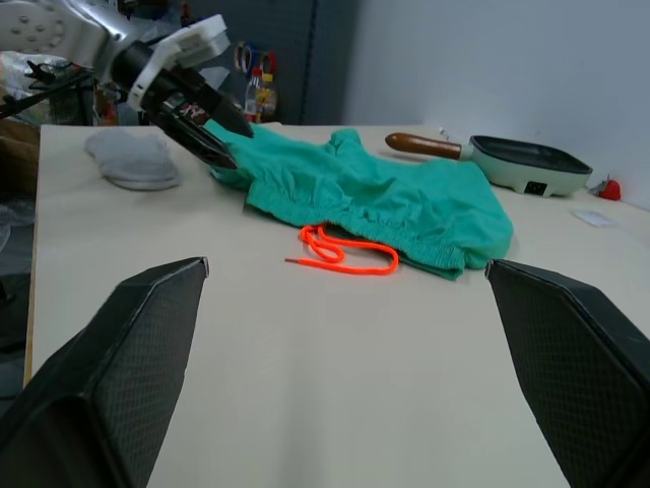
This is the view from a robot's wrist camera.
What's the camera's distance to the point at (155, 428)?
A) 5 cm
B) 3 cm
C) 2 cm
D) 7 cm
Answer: D) 7 cm
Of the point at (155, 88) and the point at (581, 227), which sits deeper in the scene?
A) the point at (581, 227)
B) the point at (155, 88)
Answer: A) the point at (581, 227)
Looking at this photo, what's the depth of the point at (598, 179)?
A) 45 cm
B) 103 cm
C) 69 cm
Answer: C) 69 cm
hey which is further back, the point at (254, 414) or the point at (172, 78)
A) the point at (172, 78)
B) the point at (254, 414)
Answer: A) the point at (172, 78)
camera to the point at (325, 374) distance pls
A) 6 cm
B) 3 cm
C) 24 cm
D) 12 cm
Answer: C) 24 cm
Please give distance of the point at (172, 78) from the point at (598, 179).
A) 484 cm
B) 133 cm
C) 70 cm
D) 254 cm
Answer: C) 70 cm
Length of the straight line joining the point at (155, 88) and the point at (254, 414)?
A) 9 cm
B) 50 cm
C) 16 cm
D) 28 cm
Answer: D) 28 cm
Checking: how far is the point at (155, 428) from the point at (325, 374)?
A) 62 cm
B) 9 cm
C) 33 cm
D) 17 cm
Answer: D) 17 cm
